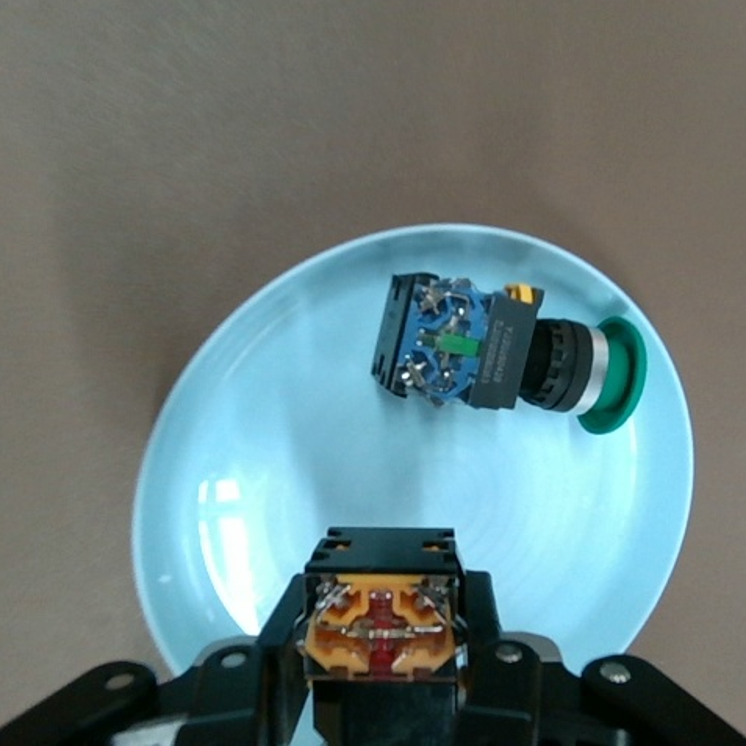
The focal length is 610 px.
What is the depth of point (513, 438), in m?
0.21
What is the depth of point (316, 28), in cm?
17.1
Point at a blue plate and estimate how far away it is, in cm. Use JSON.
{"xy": [279, 444], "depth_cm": 19.0}
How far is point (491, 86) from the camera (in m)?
0.19
